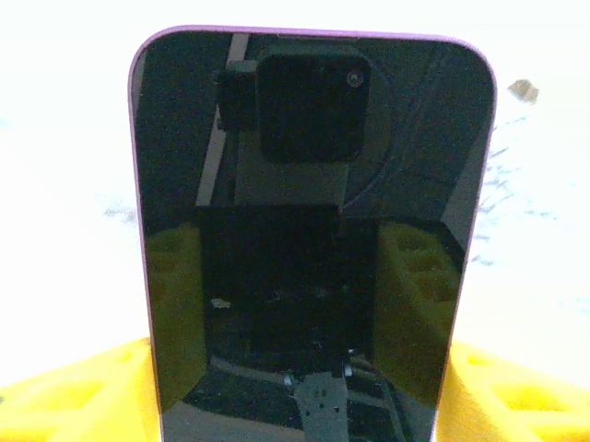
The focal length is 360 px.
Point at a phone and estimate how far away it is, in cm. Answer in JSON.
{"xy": [310, 160], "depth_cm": 7.4}
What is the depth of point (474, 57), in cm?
6.9
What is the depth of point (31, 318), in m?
0.098
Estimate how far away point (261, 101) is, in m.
0.069
